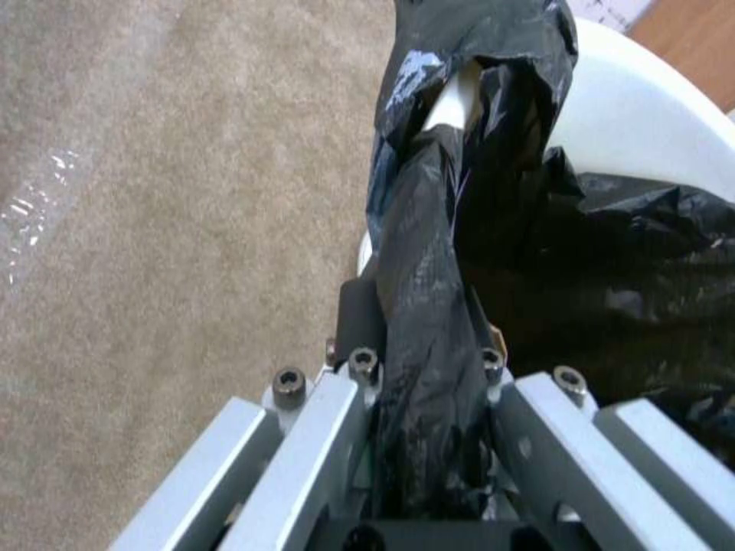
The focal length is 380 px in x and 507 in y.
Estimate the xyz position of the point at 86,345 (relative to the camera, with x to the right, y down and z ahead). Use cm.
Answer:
(-30.1, 5.8, 39.7)

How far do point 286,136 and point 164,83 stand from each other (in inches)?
7.04

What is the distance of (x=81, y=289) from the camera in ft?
1.346

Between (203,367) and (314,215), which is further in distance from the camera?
(314,215)

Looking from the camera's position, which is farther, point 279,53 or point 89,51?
point 279,53

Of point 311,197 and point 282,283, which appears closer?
point 282,283

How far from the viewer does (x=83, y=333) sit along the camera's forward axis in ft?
1.309

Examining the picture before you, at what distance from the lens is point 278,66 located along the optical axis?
2.079 feet

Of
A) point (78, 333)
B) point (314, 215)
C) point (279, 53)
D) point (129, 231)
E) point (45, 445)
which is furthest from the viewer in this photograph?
point (279, 53)

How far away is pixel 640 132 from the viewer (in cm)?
20.1

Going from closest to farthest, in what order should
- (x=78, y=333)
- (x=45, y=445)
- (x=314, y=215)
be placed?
(x=45, y=445)
(x=78, y=333)
(x=314, y=215)

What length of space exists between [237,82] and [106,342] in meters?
0.346

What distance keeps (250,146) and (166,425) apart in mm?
313

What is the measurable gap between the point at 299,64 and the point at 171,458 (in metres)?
0.506

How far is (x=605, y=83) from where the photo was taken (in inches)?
7.64

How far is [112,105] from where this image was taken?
0.489 m

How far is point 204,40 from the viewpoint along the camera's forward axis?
0.584 metres

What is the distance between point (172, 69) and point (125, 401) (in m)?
0.359

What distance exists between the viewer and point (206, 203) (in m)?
0.505

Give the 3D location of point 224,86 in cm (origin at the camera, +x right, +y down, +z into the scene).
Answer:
(-22.0, -21.6, 57.5)

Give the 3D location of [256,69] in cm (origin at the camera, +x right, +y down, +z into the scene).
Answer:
(-18.2, -25.2, 61.3)

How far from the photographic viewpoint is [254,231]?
52.3cm

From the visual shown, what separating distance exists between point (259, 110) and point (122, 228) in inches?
9.51
